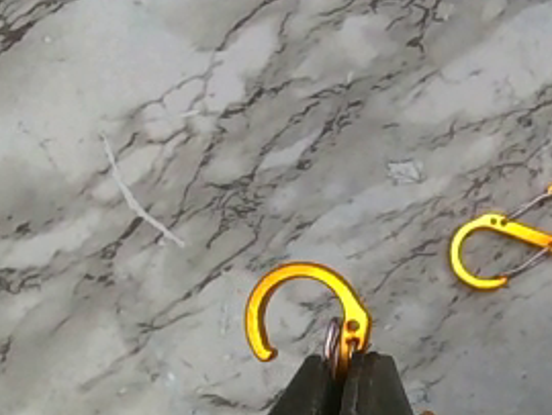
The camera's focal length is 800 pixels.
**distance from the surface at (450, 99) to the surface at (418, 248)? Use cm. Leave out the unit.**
5.0

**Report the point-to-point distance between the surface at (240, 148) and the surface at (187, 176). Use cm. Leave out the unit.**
1.8

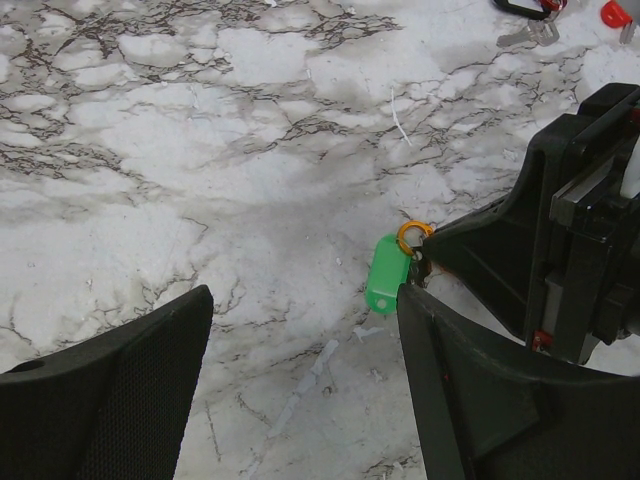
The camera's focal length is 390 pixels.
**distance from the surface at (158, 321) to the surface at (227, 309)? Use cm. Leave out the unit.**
11.8

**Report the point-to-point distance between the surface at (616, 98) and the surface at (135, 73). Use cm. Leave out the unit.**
24.3

